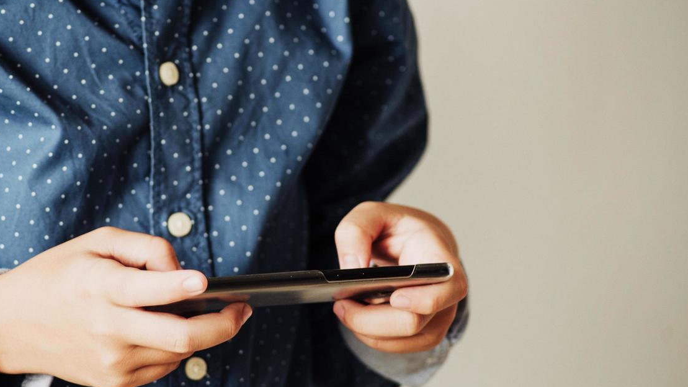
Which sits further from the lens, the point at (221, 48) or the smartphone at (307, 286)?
the point at (221, 48)
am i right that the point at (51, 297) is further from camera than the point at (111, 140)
no
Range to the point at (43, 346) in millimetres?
495 mm
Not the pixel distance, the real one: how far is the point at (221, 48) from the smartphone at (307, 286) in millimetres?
191 mm
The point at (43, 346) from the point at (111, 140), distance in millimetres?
119 mm
